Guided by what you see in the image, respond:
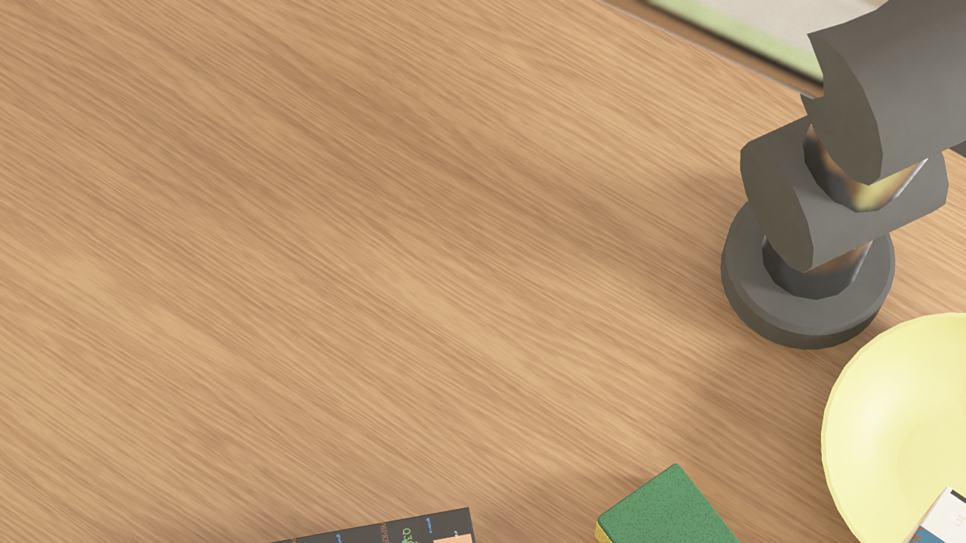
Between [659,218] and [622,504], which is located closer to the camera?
[622,504]

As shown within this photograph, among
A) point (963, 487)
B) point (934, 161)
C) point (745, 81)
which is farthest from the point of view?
point (745, 81)

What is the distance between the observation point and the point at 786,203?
3.753 feet

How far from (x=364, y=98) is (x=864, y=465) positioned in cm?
43.2

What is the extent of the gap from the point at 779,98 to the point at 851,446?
0.267 m

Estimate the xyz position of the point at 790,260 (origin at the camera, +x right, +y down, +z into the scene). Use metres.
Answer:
(0.189, -0.007, 1.180)

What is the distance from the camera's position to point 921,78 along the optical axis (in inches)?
38.39

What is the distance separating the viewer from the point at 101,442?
4.144ft

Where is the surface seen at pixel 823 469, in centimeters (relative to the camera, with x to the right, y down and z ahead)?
(22.4, 13.0, 125.8)

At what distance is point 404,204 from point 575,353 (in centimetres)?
16.1

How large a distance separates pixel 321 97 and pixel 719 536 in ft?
1.394

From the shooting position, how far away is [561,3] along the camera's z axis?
139.6 cm

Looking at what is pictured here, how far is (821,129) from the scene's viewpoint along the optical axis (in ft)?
3.422

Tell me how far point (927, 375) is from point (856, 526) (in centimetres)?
12.4

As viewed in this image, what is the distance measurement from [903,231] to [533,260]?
0.846 feet

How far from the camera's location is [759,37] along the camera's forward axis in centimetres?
101.9

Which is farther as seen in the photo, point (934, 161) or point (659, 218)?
point (659, 218)

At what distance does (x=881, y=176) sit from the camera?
3.280 ft

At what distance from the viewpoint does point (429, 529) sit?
1180mm

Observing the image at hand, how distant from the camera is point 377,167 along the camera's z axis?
134.3 cm

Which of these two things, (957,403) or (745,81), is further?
(745,81)

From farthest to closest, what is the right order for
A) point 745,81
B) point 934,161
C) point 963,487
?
point 745,81 > point 963,487 > point 934,161

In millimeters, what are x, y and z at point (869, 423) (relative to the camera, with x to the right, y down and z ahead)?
(254, 100, 1259)
